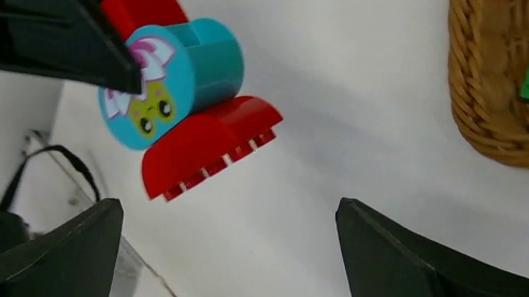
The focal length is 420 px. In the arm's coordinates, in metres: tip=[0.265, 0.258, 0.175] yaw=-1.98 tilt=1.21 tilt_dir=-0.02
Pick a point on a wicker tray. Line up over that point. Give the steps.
Wicker tray: at (487, 46)
Spot straight below the gripper: (427, 215)
Gap right in the image ≈ 0.057 m
Gap up in the image ≈ 0.086 m
Image right, in the arm's axes = (cos(yaw), sin(yaw)) = (cos(-1.98), sin(-1.98)) = (-0.398, -0.917)
Image up, in the arm's axes = (-sin(yaw), cos(yaw)) = (0.917, -0.398)
Move = gap right · image right + gap up · image up = 0.057 · (-0.398, -0.917) + 0.086 · (0.917, -0.398) = (0.056, -0.086) m
Target = tip + move = (0.265, 0.258) + (0.056, -0.086) = (0.321, 0.172) m
Length of the move = √(0.056² + (-0.086)²) = 0.103 m
Lined up before moving (within 0.02 m)? 0.103 ≥ 0.02, so no
